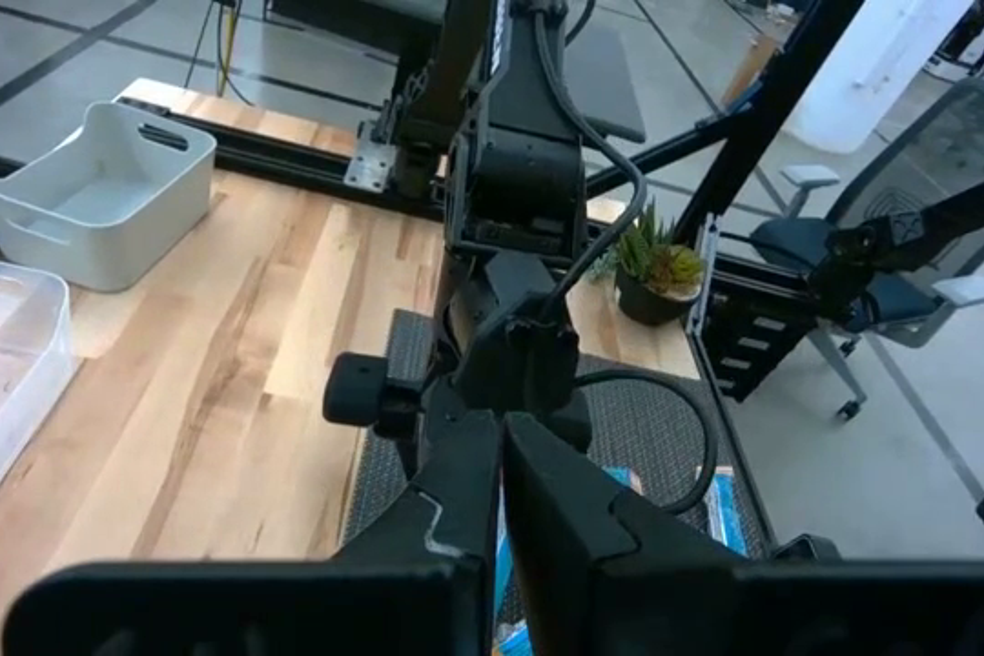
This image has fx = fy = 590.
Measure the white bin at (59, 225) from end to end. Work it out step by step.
True size ~ 22.0 cm
Edges: (4, 251), (213, 141)
Size in the image = sqrt((213 - 4)**2 + (251 - 141)**2) = 236 px
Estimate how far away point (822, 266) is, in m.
0.813
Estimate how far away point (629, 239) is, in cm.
68.6
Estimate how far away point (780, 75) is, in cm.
61.2
